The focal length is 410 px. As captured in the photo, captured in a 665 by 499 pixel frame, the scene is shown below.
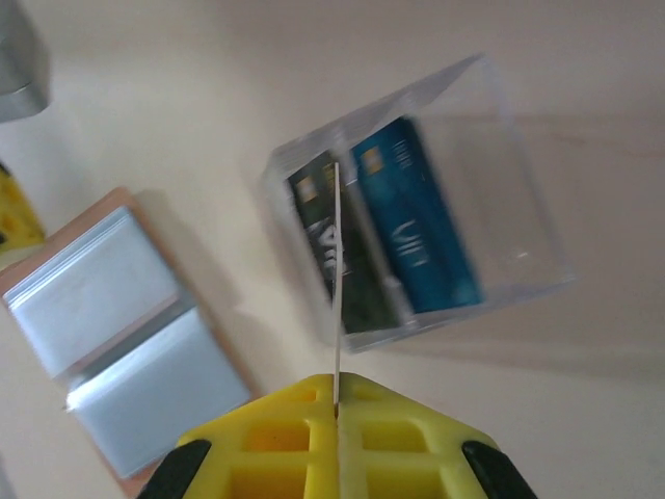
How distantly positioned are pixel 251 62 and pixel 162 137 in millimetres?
69

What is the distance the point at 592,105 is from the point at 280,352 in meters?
0.221

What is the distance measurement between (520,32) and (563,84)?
0.122ft

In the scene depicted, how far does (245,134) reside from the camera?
237 mm

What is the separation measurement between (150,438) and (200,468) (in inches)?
8.40

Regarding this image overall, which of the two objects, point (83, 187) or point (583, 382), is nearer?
point (583, 382)

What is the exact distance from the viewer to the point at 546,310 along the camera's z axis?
224 mm

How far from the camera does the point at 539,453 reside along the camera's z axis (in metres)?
0.225

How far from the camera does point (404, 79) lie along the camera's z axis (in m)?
0.228

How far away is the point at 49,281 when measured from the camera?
23.9cm

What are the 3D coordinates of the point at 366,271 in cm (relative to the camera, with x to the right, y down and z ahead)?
(1.7, 1.0, 19.2)

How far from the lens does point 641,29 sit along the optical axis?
217 millimetres

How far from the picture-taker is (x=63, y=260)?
238 mm

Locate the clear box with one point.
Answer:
(509, 199)

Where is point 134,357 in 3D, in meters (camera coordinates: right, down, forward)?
(-0.113, 0.062, 0.234)

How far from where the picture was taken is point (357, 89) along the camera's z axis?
0.758 ft
